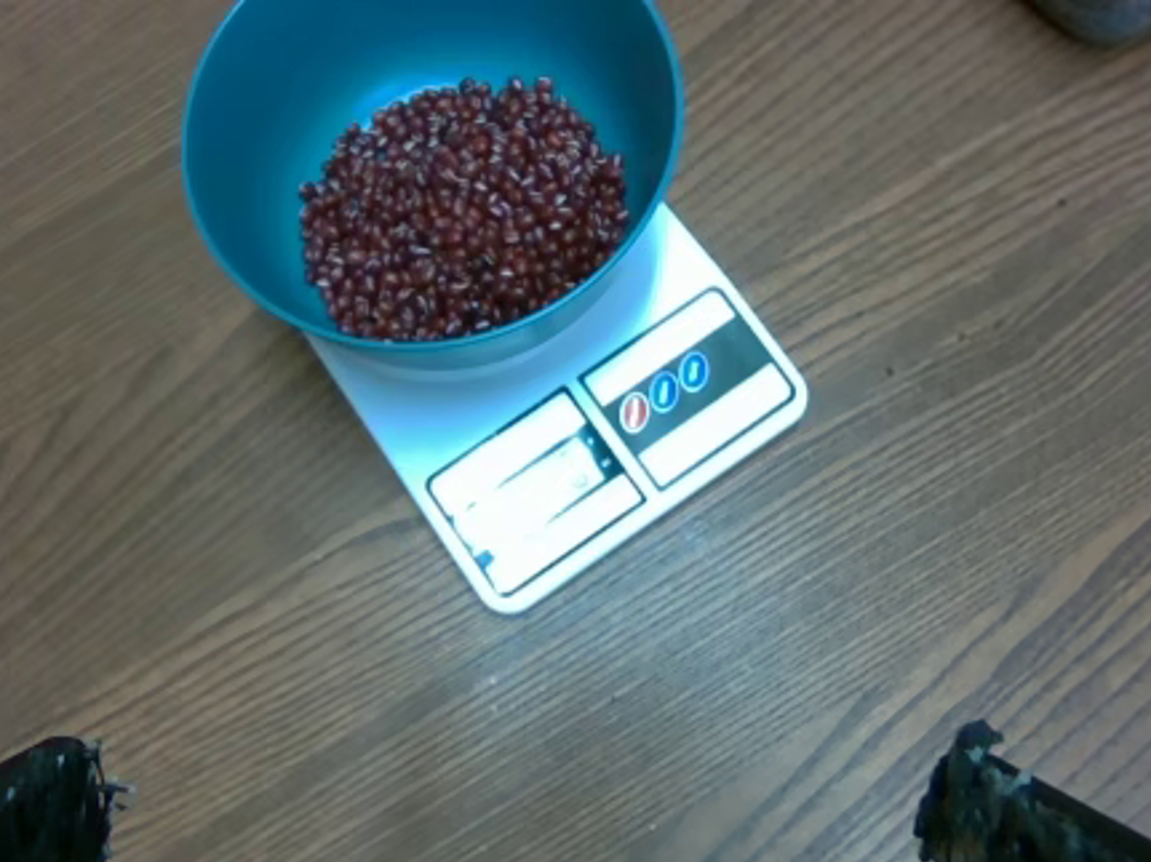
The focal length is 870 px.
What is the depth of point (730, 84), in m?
0.395
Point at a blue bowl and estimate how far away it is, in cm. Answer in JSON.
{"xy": [313, 62], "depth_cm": 33.4}
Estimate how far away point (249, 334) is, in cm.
38.8
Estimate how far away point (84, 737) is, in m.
0.351
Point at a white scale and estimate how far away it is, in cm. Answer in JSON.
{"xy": [551, 444], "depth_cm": 34.2}
